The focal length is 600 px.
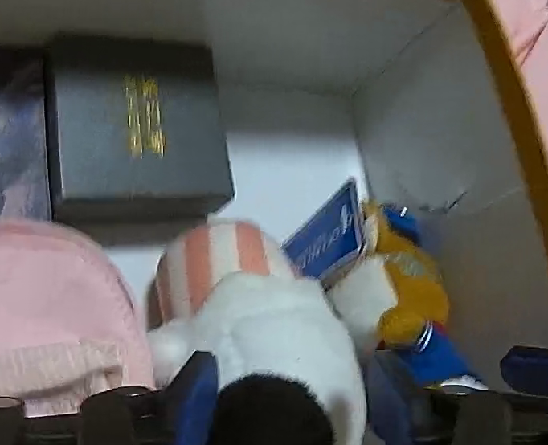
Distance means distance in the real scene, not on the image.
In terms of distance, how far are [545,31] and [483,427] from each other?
0.491m

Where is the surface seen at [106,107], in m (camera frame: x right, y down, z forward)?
(-0.067, -0.046, 0.229)

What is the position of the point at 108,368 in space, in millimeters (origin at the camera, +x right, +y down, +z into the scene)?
(-49, 43, 169)

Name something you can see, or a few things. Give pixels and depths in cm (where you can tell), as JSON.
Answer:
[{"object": "black gift box", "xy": [133, 125], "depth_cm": 23.3}, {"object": "blue tag", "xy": [323, 242], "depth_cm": 24.9}, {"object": "white plush toy", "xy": [271, 369]}]

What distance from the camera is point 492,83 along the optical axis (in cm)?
24.8

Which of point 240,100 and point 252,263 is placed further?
point 240,100

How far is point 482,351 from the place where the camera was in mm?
254

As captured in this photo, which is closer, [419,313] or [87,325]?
[87,325]

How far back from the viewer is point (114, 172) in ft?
0.728

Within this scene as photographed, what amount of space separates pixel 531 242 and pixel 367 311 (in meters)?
0.076

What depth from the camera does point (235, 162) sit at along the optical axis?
0.287m

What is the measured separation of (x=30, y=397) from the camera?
0.159m

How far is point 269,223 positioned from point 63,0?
0.454 feet

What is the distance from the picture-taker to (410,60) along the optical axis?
29.2 cm

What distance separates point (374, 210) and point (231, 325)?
87 mm

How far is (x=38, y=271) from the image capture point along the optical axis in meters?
0.182

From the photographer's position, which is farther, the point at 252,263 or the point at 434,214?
the point at 434,214

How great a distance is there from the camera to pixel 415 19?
270 mm
